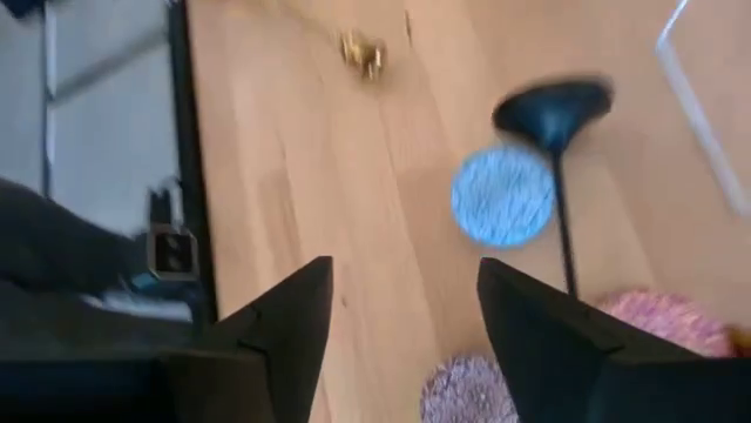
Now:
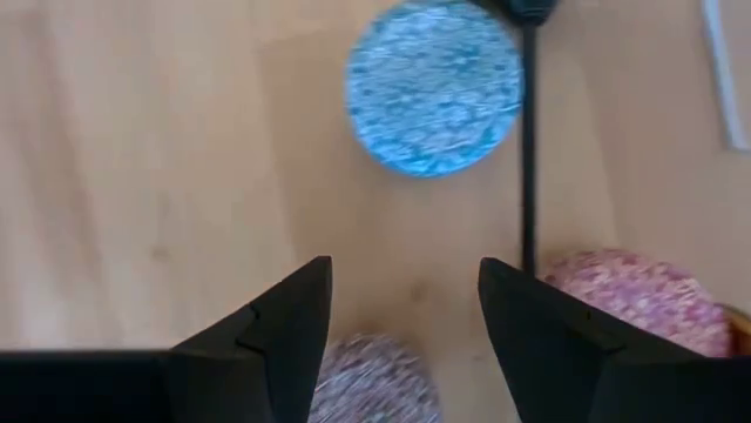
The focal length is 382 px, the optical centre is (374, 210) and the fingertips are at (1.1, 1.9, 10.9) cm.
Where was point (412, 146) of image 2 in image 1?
[491, 229]
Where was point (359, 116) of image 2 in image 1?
[459, 213]
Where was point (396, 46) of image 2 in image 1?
[477, 174]
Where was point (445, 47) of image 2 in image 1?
[505, 173]
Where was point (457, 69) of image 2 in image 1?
[512, 184]
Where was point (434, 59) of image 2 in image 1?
[499, 180]
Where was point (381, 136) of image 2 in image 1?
[473, 224]
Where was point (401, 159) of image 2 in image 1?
[486, 237]
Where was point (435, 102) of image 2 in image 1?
[502, 203]
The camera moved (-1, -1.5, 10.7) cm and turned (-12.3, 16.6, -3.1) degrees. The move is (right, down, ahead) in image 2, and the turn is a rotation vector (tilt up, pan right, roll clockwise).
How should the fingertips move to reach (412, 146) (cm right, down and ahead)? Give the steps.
Match in image 1: (491, 229)
Lens distortion: small
With the camera's turn undone = (491, 229) rotated by (12.3, -16.6, 3.1) degrees = (378, 150)
Shift in x = 378 - 412 = -34 px
Pixels from centre = 378 - 374 = 4 px
Depth = (focal length × move right - pixels from centre × move ahead) / shift = (382 × (-1) - 4 × 10.7) / (-34) = (-382 - 42.8) / (-34) = -424.8 / (-34) = 12.5 cm
Right of the camera = (x - centre x) × depth / focal length = (412 - 374) × 12.5 / 382 = 1.2 cm
Down from the camera = (y - centre y) × depth / focal length = (146 - 210) × 12.5 / 382 = -2.1 cm
From the fingertips = (right, down, depth) - fingertips = (1.2, -2.1, 12.5) - (1.1, 1.9, 10.9) = (0.1, -4.0, 1.6) cm
Is that point where the fingertips would close? no
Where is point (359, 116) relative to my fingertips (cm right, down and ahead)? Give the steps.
Match in image 1: (459, 213)
Lens distortion: small, but the point shifts too little to triangulate reliably
Depth ≈ 13.0 cm
Right of the camera = (x - centre x) × depth / focal length = (359 - 374) × 13.0 / 382 = -0.5 cm
Down from the camera = (y - centre y) × depth / focal length = (116 - 210) × 13.0 / 382 = -3.2 cm
From the fingertips = (right, down, depth) - fingertips = (-0.5, -3.2, 13.0) - (1.1, 1.9, 10.9) = (-1.6, -5.1, 2.1) cm
Is that point where the fingertips would close? no
